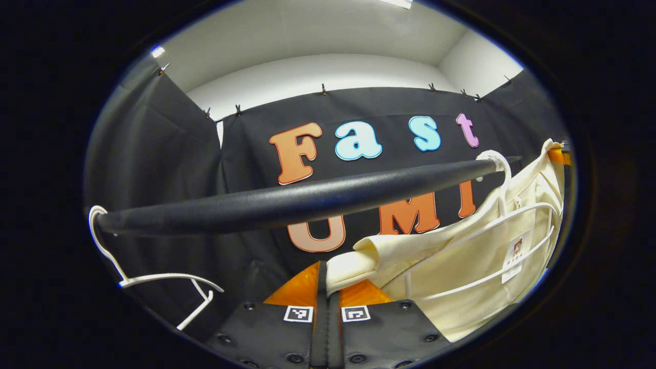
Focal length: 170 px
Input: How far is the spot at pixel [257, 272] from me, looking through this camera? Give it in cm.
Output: Approximately 71.5 centimeters.
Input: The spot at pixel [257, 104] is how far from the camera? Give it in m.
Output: Somewhere near 0.955 meters.
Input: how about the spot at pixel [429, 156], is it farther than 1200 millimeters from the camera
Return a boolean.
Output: false
